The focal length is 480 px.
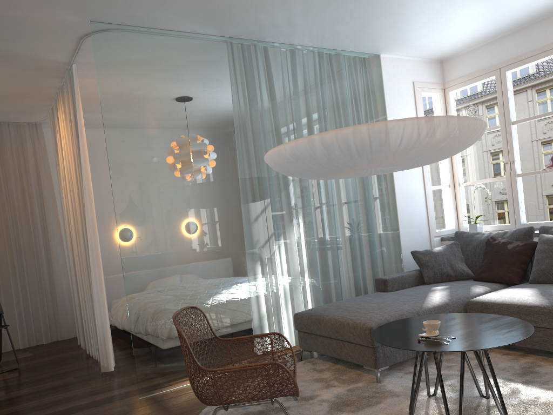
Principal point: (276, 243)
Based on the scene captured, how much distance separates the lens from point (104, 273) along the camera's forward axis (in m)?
6.61

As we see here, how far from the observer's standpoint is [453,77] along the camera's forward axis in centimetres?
532

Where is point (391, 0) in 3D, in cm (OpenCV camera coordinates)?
(90, -189, 372)

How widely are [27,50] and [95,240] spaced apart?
162 cm

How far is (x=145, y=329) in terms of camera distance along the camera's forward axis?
141 inches

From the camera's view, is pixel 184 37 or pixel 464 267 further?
pixel 464 267

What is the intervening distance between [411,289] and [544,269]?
3.50ft

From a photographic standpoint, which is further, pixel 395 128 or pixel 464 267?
pixel 464 267

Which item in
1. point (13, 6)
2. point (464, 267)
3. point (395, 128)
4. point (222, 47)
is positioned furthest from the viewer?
point (464, 267)

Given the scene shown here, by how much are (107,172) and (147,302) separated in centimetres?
366

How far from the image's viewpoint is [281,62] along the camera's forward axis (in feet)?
14.1

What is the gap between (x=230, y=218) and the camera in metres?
3.99

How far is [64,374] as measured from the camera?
451 centimetres

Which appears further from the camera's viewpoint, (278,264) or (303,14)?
(278,264)

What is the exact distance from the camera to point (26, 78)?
4.43 meters

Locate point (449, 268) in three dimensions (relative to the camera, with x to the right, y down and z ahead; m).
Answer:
(1.63, 0.23, 4.51)

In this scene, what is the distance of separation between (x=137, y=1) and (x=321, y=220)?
7.63ft

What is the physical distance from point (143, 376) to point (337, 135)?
228cm

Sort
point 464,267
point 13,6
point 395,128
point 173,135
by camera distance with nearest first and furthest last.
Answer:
point 395,128
point 13,6
point 173,135
point 464,267

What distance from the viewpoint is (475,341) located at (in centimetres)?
237

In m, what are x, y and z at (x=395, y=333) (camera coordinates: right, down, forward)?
(0.67, 0.51, 2.71)

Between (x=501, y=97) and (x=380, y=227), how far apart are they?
181 cm

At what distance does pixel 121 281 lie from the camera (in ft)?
20.7
